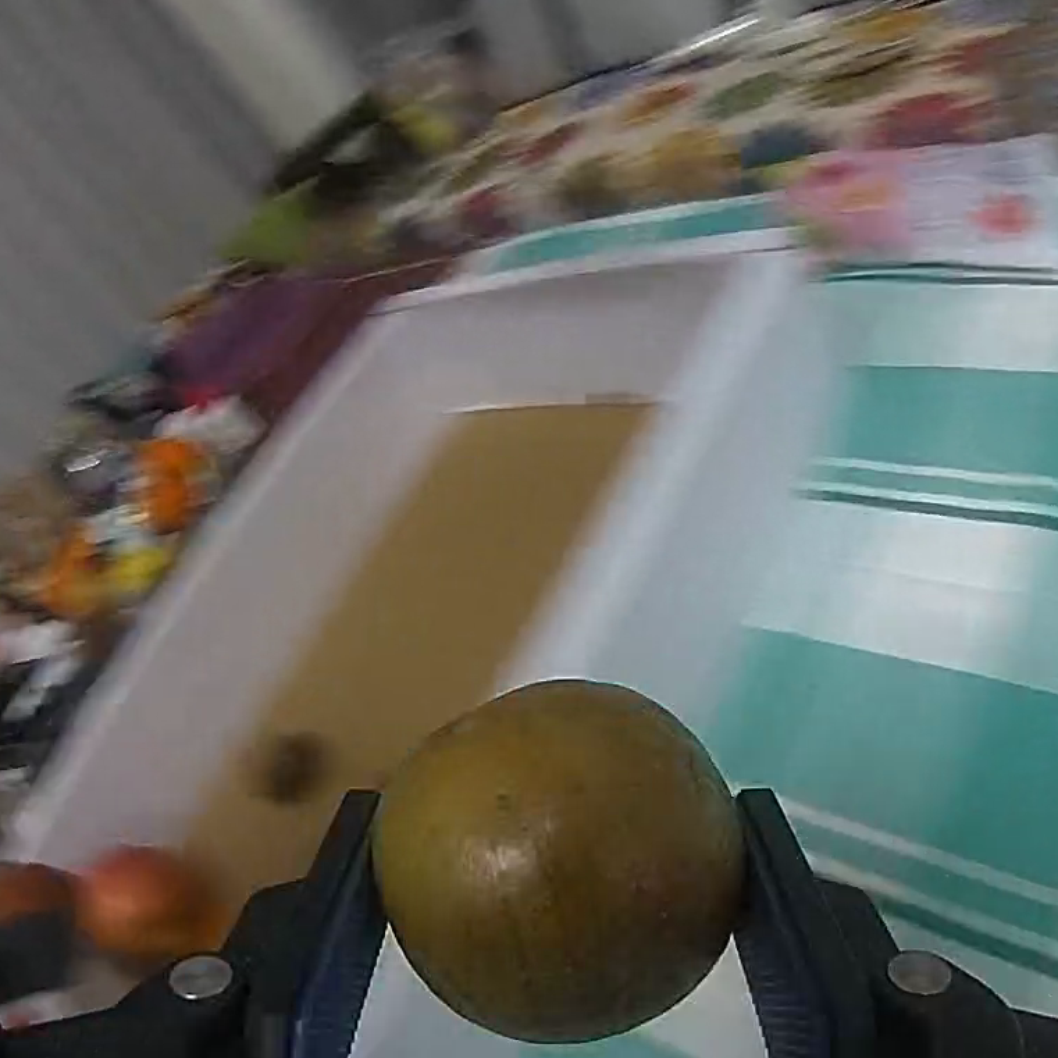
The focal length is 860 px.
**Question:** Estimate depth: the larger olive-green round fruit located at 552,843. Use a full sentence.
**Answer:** The distance from the camera to the larger olive-green round fruit located at 552,843 is 9.5 cm.

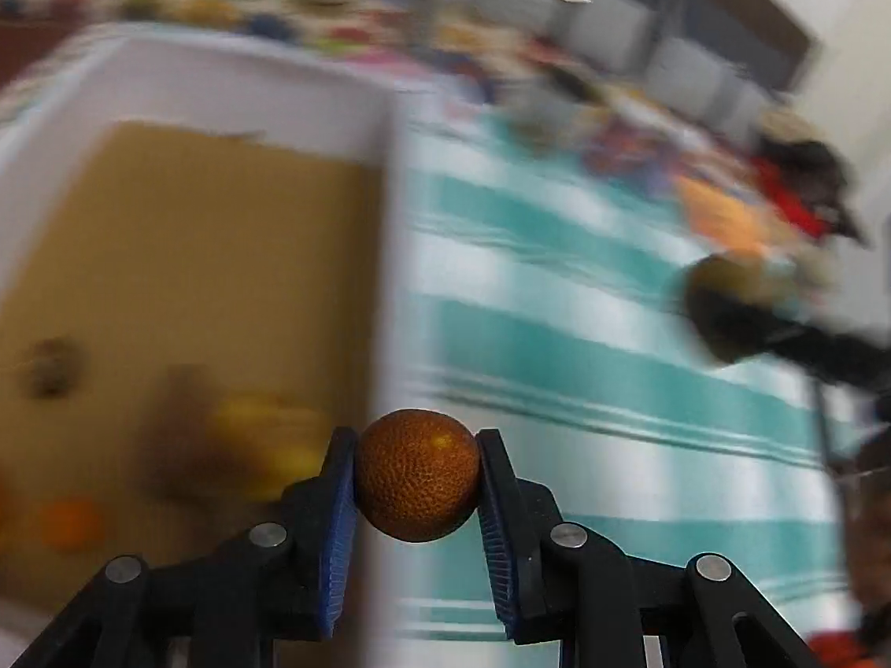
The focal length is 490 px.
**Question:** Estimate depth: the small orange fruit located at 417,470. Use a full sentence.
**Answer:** The distance from the camera to the small orange fruit located at 417,470 is 10.6 cm.

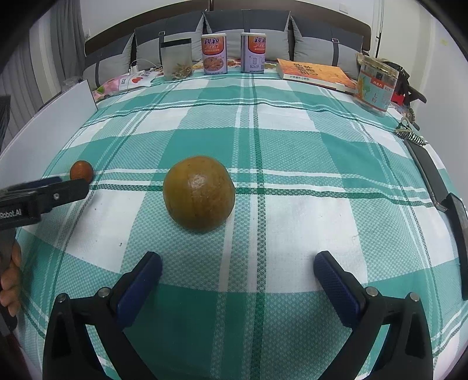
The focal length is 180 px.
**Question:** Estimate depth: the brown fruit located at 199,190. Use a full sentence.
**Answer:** The distance from the camera to the brown fruit located at 199,190 is 9.8 cm.

